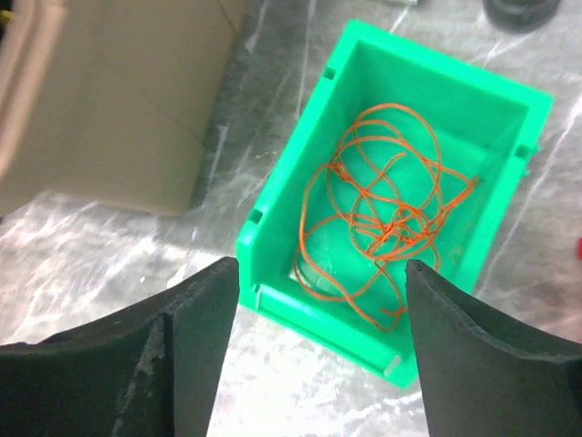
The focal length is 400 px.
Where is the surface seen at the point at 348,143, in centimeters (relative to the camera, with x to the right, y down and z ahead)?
(4.1, -5.3, 27.7)

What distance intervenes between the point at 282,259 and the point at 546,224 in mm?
183

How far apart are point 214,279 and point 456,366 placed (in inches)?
2.86

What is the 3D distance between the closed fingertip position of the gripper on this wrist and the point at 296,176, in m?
0.09

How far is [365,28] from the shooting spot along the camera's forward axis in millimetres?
215

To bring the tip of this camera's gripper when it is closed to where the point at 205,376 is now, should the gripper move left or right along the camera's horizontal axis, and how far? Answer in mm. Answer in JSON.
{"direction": "left", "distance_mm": 35}

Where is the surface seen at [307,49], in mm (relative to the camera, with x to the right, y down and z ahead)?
(14, -132, 308)

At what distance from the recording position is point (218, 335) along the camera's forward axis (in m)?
0.13

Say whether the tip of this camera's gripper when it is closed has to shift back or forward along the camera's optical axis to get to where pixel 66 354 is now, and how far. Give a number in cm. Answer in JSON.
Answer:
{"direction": "back", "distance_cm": 8.8}

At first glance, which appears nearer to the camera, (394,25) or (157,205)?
(157,205)

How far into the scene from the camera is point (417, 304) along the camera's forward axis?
0.12 metres

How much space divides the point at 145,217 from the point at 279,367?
0.15 meters

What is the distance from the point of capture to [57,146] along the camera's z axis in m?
0.15

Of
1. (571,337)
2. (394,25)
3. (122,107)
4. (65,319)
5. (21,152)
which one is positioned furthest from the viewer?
(65,319)

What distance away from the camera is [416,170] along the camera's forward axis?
271mm

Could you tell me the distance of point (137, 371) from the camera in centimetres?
7.8

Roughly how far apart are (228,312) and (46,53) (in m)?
0.11

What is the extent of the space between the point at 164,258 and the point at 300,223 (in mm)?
121

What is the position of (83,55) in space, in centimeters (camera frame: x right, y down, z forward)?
(-7.7, -6.1, 15.5)

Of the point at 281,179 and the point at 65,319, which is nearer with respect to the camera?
the point at 281,179

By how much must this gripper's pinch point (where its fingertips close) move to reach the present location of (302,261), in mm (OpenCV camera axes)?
(-3, 13, 132)

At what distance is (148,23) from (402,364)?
0.22m

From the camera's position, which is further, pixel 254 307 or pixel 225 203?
pixel 225 203

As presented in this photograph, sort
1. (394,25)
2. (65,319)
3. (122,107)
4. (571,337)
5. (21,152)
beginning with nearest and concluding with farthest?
(21,152), (122,107), (571,337), (394,25), (65,319)

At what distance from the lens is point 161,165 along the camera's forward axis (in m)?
0.25

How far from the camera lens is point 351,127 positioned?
0.27 meters

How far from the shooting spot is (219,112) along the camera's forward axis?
31.6 cm
